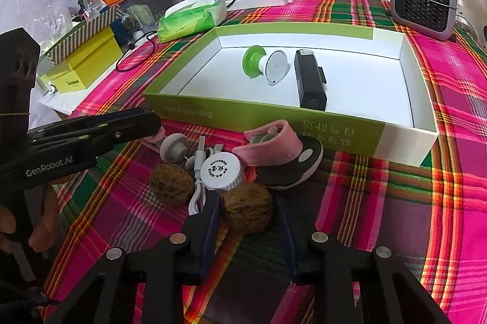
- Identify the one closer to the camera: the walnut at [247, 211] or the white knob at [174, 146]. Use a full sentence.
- Of the walnut at [247, 211] and the white knob at [174, 146], the one in front from the camera's view is the walnut.
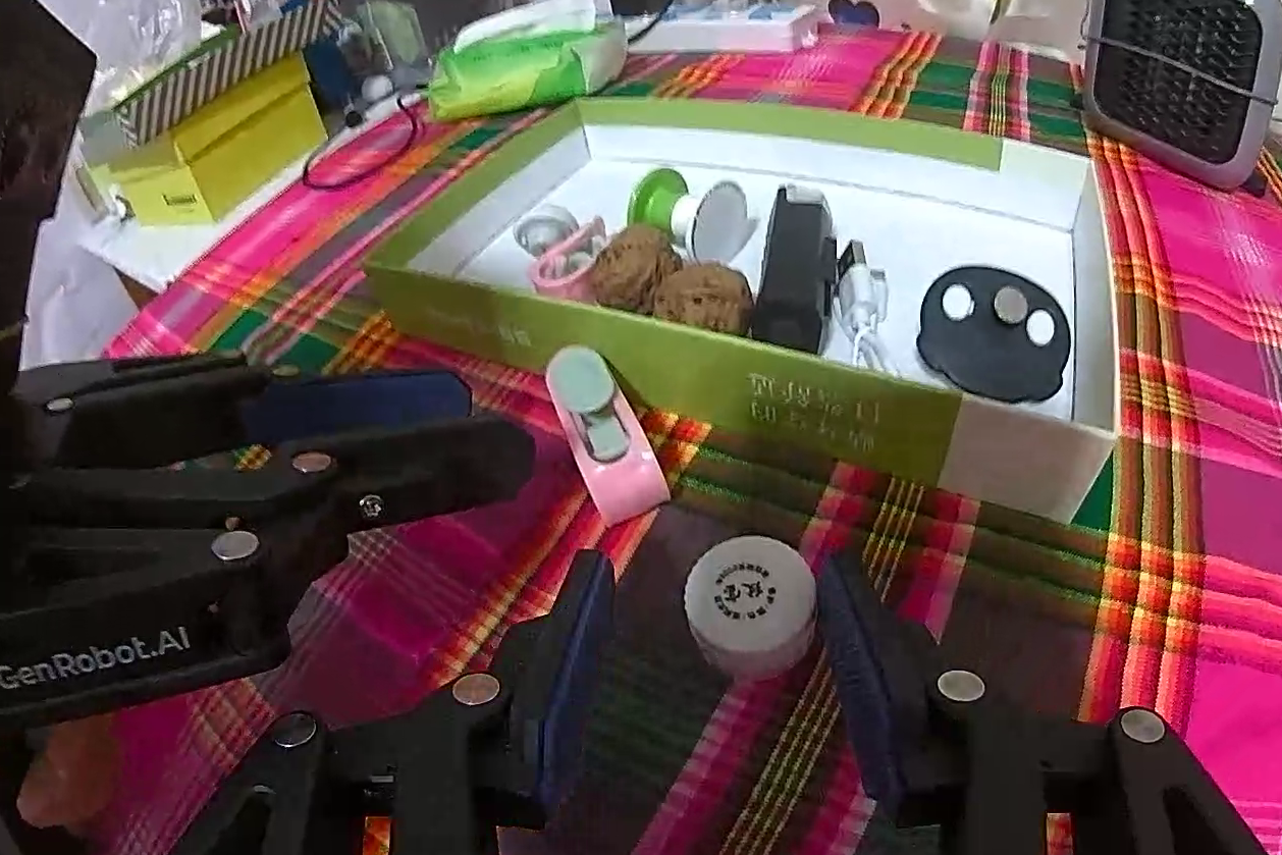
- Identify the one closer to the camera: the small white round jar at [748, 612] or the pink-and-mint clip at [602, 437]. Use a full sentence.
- Of the small white round jar at [748, 612] and the pink-and-mint clip at [602, 437], the one in front from the camera's view is the small white round jar.
